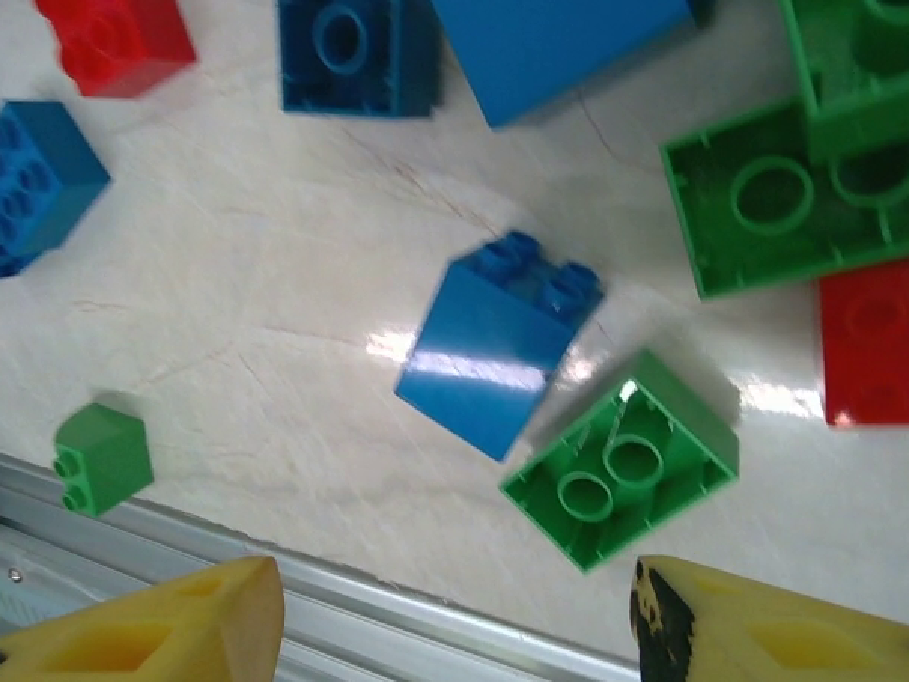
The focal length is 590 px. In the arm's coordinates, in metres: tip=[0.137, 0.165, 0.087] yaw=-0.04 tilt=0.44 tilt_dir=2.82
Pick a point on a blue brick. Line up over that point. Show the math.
Blue brick: at (491, 354)
Where the gripper would land: (574, 403)
Offset right in the image ≈ -0.012 m
Offset up in the image ≈ 0.023 m
Image right, in the arm's axes = (cos(yaw), sin(yaw)) = (cos(-0.04), sin(-0.04)) = (0.999, -0.040)
Image up, in the arm's axes = (-sin(yaw), cos(yaw)) = (0.040, 0.999)
Move = offset right · image right + offset up · image up = -0.012 · (0.999, -0.040) + 0.023 · (0.040, 0.999) = (-0.011, 0.023) m
Target = tip + move = (0.137, 0.165) + (-0.011, 0.023) = (0.126, 0.188) m
Distance to move = √((-0.011)² + 0.023²) = 0.025 m
Already lined up (within 0.02 m)? 0.025 ≥ 0.02, so no
